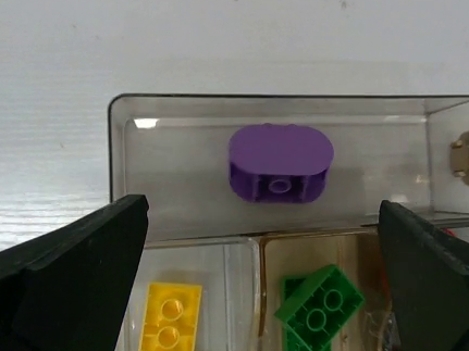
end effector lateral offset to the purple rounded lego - right: 0.6 cm
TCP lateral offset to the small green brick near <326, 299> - right: 3.7 cm
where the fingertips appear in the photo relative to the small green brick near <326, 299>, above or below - above
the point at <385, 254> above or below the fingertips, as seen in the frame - below
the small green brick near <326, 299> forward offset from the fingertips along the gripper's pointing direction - 2.1 cm
